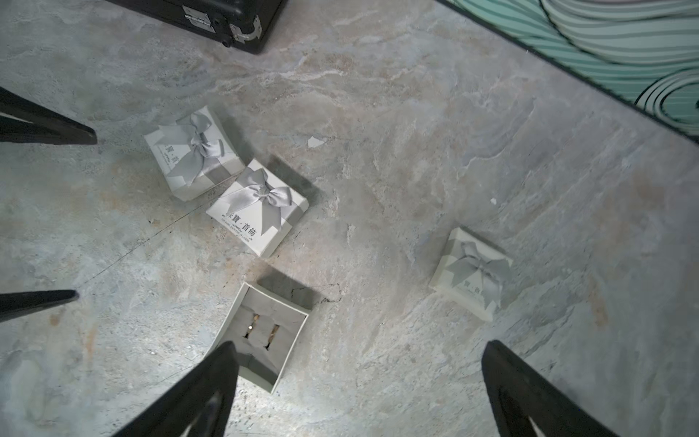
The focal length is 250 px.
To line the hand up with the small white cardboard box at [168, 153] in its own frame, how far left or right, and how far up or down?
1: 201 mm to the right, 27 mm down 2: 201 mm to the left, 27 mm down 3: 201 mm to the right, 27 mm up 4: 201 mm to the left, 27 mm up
4
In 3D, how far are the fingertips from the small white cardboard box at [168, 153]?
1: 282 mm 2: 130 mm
1
